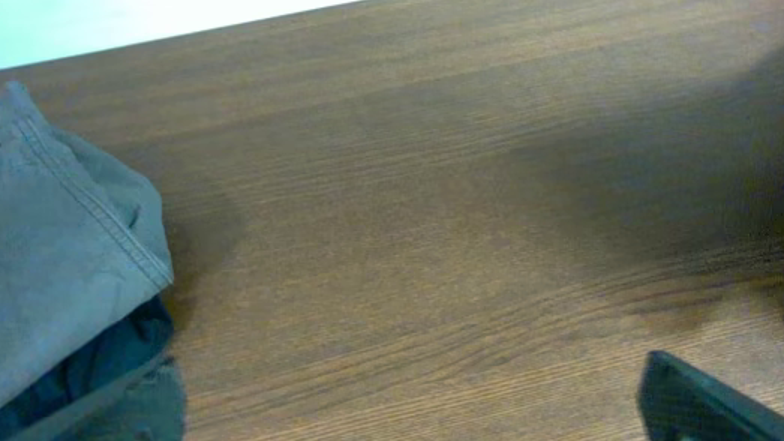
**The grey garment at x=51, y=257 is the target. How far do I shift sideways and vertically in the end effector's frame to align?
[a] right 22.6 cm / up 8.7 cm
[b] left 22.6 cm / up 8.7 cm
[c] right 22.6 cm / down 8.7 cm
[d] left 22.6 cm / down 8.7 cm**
d

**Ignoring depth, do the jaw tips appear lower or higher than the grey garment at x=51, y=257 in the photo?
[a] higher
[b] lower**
b

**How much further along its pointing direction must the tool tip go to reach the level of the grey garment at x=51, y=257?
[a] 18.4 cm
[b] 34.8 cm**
a

